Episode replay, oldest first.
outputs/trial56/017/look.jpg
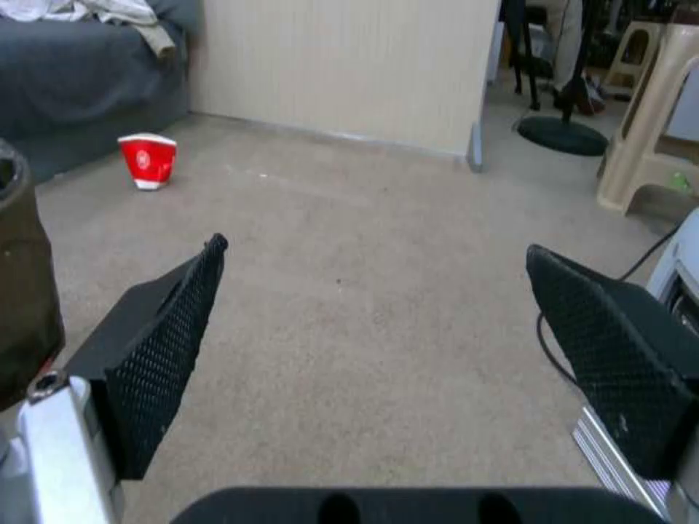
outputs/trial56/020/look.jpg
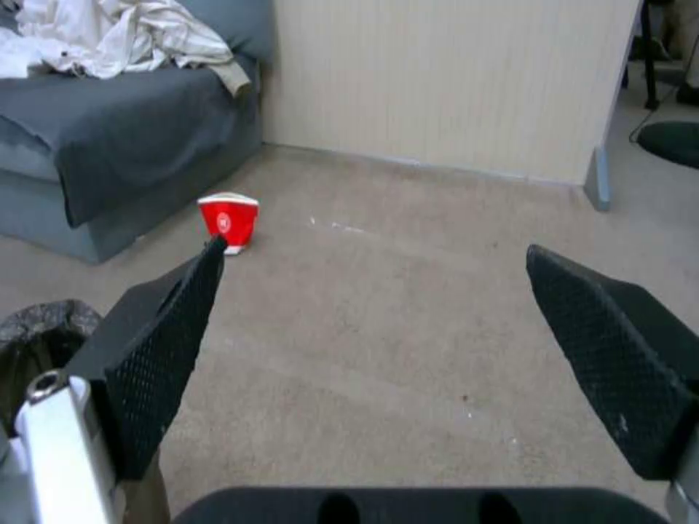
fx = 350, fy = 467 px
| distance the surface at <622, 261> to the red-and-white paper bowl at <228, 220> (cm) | 96 |
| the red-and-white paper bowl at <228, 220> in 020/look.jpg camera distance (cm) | 87 |
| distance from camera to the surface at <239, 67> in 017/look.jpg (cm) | 142 |
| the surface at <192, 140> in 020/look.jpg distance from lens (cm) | 101 |
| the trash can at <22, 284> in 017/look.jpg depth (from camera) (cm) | 37 |
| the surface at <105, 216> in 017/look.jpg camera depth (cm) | 86 |
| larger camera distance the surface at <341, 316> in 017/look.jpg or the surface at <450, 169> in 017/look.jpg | surface at <450, 169> in 017/look.jpg |
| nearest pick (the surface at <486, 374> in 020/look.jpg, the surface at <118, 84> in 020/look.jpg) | surface at <486, 374> in 020/look.jpg |
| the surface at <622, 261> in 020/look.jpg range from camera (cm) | 85 |
